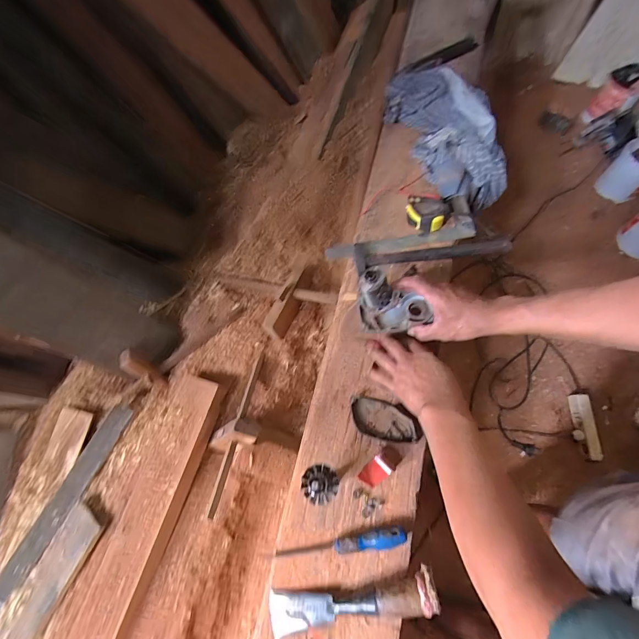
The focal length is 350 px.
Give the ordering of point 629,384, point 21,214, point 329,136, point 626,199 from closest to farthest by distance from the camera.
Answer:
point 21,214 → point 329,136 → point 629,384 → point 626,199

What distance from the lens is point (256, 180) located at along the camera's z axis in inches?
41.94

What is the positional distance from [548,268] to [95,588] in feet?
6.039

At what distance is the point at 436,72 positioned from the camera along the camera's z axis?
2.614 feet

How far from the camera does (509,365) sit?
4.170ft

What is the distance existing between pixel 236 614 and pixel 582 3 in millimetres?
2599

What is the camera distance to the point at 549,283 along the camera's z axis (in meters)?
1.540

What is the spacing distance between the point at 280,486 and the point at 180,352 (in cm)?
39.1

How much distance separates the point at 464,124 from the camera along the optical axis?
2.407 ft

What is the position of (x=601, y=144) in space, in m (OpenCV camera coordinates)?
(1.274, -0.788, 1.581)

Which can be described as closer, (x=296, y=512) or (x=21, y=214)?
(x=296, y=512)

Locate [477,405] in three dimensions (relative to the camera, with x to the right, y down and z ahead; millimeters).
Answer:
(568, 307, 1259)

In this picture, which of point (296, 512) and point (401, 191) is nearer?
point (296, 512)

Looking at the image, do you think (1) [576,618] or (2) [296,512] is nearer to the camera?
(1) [576,618]

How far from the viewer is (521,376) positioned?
1.261 metres

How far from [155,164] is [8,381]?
702mm

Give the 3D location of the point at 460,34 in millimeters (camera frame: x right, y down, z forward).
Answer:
(457, -926, 1140)

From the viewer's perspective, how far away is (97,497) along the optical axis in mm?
738

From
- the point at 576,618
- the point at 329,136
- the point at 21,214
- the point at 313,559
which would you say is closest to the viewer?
the point at 576,618

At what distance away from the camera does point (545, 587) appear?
253mm

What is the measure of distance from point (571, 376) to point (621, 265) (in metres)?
0.646

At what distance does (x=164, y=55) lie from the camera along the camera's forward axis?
959 mm

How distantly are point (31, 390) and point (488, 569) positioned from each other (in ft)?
3.156
